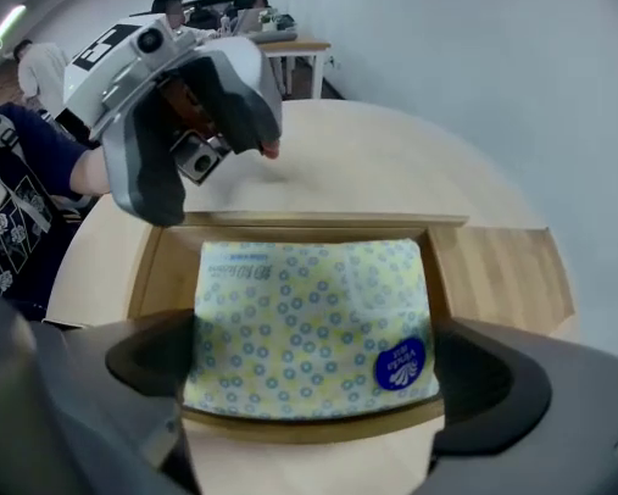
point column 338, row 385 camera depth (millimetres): 90
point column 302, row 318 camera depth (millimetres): 101
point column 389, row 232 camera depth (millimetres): 121
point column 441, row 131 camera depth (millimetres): 305
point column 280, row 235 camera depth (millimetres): 121
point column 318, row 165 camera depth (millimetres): 228
